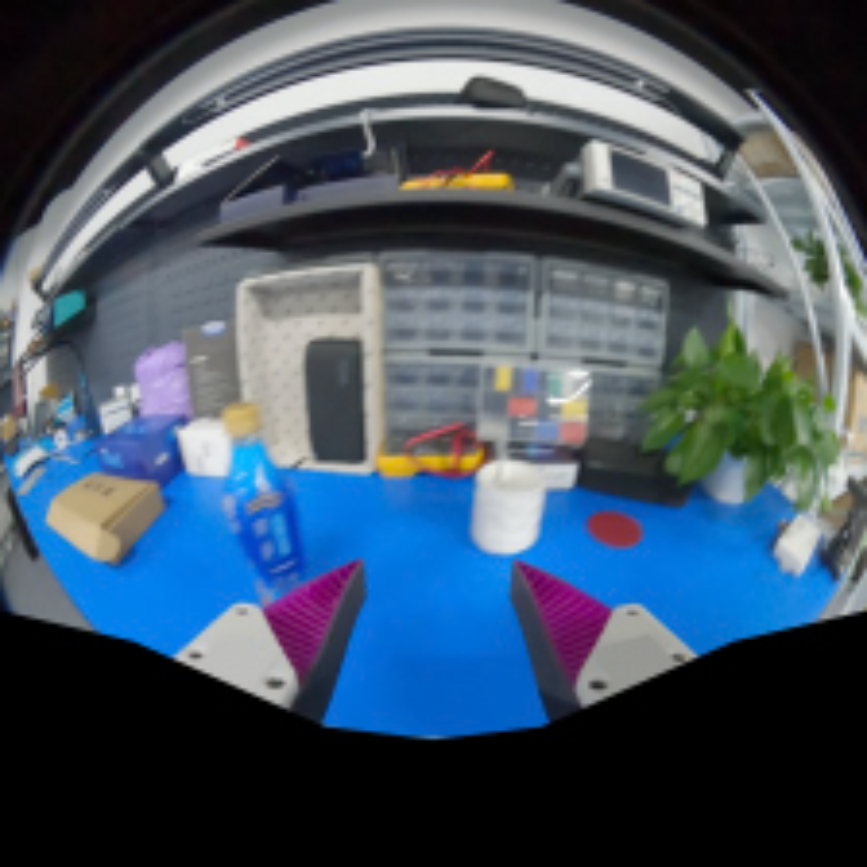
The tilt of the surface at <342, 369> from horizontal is 88 degrees.
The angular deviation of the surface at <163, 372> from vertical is 4 degrees.
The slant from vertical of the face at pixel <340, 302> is 1 degree.
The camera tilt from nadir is 67 degrees.
